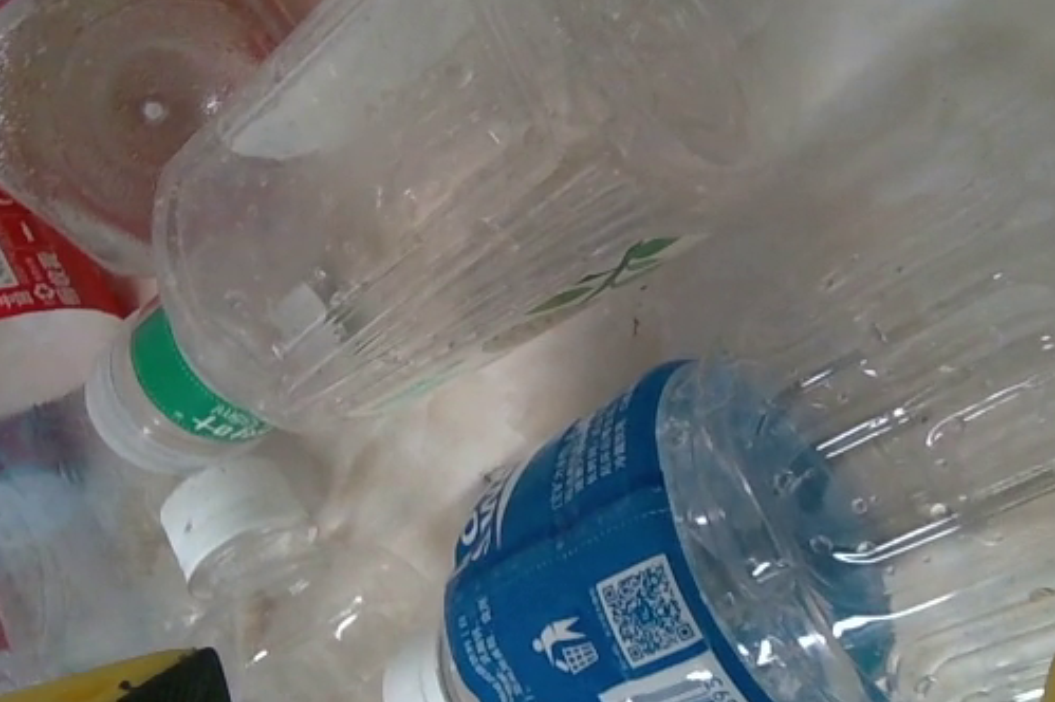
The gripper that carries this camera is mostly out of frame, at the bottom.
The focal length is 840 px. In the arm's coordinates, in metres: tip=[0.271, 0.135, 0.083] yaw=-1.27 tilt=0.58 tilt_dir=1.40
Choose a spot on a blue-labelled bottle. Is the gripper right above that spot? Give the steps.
Blue-labelled bottle: at (652, 645)
Spot straight below the gripper: (686, 641)
Error right in the image ≈ -0.005 m
Error up in the image ≈ -0.002 m
Image right, in the arm's axes = (cos(yaw), sin(yaw)) = (cos(-1.27), sin(-1.27)) = (0.296, -0.955)
Image up, in the arm's axes = (-sin(yaw), cos(yaw)) = (0.955, 0.296)
Move = error right * image right + error up * image up = -0.005 * (0.296, -0.955) + (-0.002) * (0.955, 0.296) = (-0.003, 0.004) m
Target = tip + move = (0.271, 0.135) + (-0.003, 0.004) = (0.268, 0.139) m
Distance to move = sqrt((-0.003)^2 + 0.004^2) = 0.005 m
Lined up (within 0.02 m)? 0.005 < 0.02, so yes
